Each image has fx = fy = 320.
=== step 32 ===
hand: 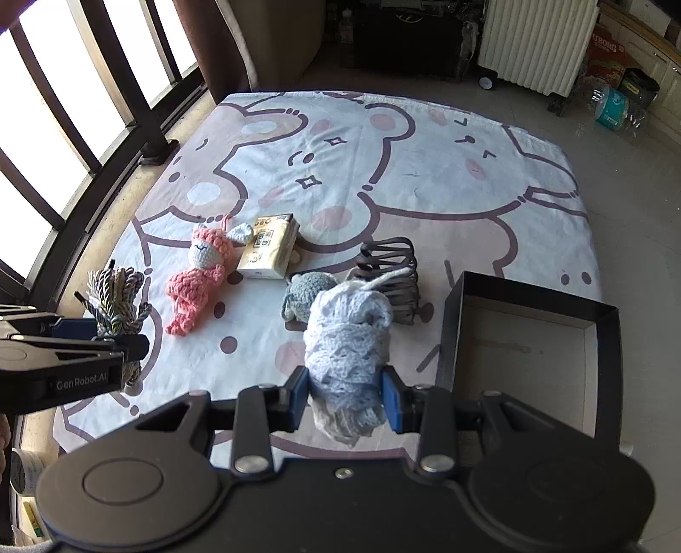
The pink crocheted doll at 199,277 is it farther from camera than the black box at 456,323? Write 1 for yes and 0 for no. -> 1
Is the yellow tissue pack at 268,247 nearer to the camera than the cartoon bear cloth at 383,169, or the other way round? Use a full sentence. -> Between the yellow tissue pack at 268,247 and the cartoon bear cloth at 383,169, the nearer to the camera turns out to be the yellow tissue pack.
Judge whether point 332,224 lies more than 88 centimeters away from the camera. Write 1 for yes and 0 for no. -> 0
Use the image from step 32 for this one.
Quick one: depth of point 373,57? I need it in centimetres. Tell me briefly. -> The distance between the lens and point 373,57 is 82 centimeters.
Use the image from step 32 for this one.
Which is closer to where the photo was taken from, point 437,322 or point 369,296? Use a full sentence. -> Looking at point 437,322 and point 369,296, what sits nearer the lens is point 369,296.
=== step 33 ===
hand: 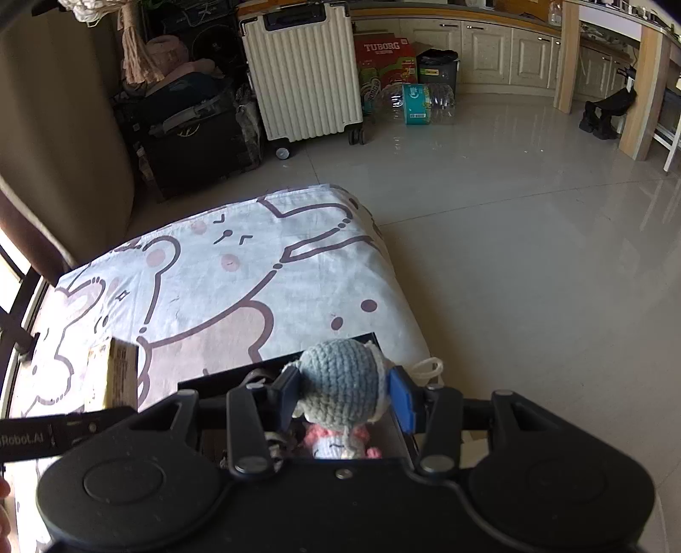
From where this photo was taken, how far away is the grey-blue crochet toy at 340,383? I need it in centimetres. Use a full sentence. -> Seen from the camera, the grey-blue crochet toy at 340,383 lies at a depth of 12 centimeters.
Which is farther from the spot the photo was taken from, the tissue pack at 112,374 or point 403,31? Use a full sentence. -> Between the tissue pack at 112,374 and point 403,31, the one lying at greater depth is point 403,31.
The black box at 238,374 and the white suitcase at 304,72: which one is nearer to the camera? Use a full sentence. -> Of the two, the black box at 238,374 and the white suitcase at 304,72, the one nearest the camera is the black box.
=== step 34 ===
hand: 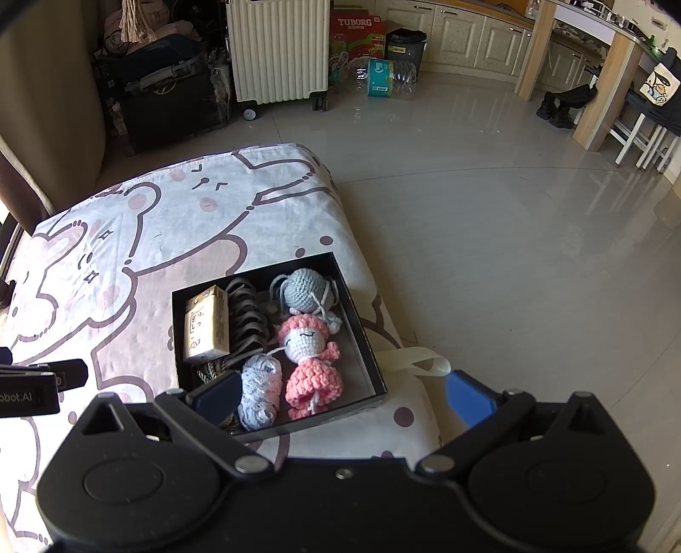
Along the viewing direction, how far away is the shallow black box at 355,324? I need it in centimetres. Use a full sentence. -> The depth of the shallow black box at 355,324 is 34 centimeters.
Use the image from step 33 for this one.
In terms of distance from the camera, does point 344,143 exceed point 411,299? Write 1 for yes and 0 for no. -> 1
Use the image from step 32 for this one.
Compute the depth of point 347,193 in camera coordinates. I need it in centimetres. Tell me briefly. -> The range from the camera to point 347,193 is 41 centimeters.
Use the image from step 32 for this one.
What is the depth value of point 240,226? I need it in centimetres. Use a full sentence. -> From where the picture was taken, point 240,226 is about 35 centimeters away.
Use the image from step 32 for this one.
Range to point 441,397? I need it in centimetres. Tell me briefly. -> Point 441,397 lies at roughly 9 centimeters from the camera.
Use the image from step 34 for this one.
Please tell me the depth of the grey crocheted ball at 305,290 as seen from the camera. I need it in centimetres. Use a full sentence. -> Seen from the camera, the grey crocheted ball at 305,290 lies at a depth of 35 centimeters.
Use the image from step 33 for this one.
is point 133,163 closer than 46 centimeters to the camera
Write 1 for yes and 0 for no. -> 0
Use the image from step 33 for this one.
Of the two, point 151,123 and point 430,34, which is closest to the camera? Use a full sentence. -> Between point 151,123 and point 430,34, the one more in the foreground is point 151,123.
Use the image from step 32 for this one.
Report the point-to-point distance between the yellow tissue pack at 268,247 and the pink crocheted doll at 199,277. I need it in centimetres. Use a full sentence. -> The vector from the yellow tissue pack at 268,247 to the pink crocheted doll at 199,277 has a length of 9 centimeters.
